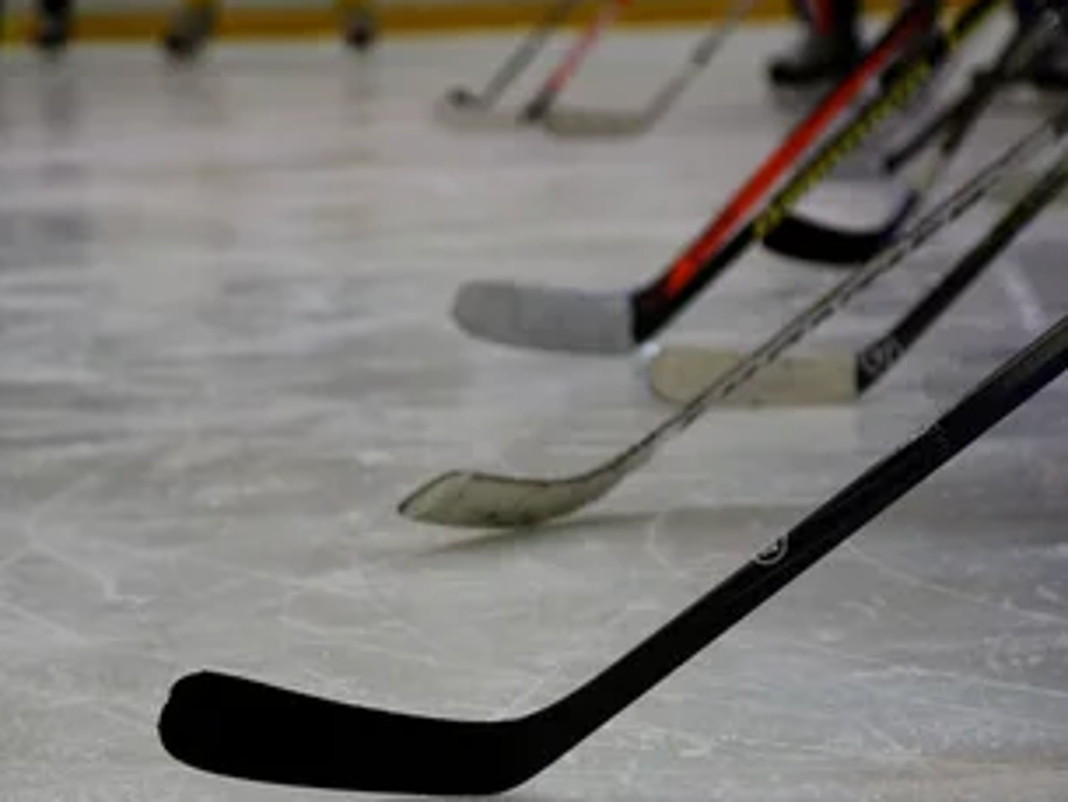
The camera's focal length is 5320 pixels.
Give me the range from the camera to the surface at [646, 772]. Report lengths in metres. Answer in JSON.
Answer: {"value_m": 4.39}
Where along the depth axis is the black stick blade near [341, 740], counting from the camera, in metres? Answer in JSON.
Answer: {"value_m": 4.32}
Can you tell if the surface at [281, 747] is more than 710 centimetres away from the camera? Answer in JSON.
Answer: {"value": false}
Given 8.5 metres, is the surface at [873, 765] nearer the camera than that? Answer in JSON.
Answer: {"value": true}
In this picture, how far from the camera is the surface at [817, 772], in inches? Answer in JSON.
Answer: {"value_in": 173}
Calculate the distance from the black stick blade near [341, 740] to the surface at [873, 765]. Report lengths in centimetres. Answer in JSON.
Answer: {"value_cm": 45}
